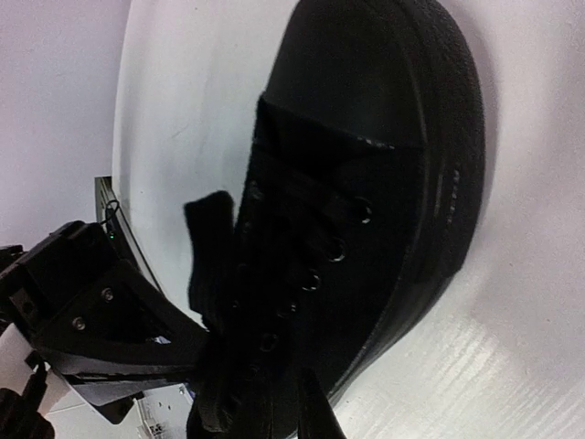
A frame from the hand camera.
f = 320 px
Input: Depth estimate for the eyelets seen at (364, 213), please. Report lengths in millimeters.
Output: Somewhere near 86 mm.
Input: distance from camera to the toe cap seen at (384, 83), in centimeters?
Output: Roughly 7.1 cm from the viewpoint.
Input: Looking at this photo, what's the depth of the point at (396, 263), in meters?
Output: It's 0.087 m away.
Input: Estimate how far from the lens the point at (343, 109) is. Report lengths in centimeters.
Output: 7.9 cm.
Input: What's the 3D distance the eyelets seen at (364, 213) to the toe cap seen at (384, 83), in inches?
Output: Just about 1.4 in.
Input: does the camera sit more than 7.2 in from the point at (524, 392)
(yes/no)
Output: No.
